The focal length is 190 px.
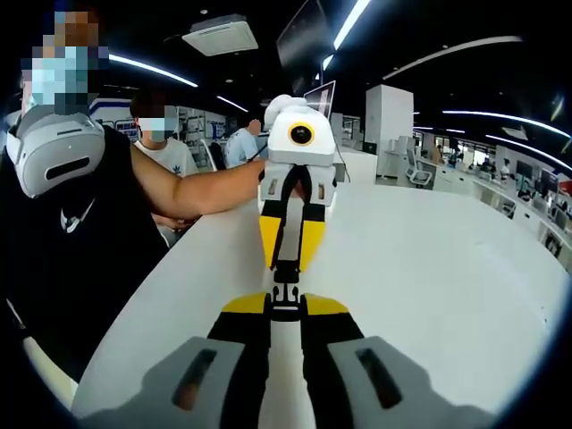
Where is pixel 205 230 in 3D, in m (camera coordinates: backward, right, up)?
(-0.314, -0.141, -0.027)

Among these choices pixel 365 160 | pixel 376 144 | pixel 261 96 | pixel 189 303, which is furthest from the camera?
pixel 261 96

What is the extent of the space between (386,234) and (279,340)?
259mm

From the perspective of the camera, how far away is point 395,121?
3.76 m

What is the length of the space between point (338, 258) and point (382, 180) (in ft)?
14.29

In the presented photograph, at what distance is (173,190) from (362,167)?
1.96 meters

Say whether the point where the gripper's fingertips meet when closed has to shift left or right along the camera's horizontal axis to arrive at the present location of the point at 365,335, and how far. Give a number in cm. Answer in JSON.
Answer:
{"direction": "right", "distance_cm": 6.0}

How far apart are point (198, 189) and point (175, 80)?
454.6 cm

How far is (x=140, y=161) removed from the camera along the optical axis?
11.67 inches

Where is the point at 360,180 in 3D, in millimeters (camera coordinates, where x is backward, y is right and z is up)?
(-1963, 838, 386)

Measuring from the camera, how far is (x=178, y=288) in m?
0.18

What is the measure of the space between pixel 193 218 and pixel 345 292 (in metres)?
0.33

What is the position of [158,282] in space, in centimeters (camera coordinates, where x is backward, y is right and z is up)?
(-18.3, -15.4, -8.3)

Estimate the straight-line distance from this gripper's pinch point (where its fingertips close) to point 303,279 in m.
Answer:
0.08

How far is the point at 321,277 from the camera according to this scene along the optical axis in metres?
0.21

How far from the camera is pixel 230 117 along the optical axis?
533.9cm

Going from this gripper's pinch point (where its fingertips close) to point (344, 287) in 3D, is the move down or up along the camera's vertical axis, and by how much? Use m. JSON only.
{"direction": "down", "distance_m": 0.025}

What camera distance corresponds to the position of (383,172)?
4240 mm

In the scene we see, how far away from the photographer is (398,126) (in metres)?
3.79

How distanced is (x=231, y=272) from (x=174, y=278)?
0.07 m

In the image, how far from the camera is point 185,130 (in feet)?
14.66

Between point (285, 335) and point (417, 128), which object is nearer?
point (285, 335)

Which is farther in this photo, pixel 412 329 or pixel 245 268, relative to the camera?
pixel 245 268

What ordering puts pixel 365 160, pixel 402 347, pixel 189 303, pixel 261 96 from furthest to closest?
pixel 261 96 > pixel 365 160 > pixel 189 303 > pixel 402 347

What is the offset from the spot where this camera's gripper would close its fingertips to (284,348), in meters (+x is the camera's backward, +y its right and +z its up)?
(0.001, -0.012, -0.053)

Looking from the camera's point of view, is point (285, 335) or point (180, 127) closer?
point (285, 335)

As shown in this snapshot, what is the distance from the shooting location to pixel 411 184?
9.342 feet
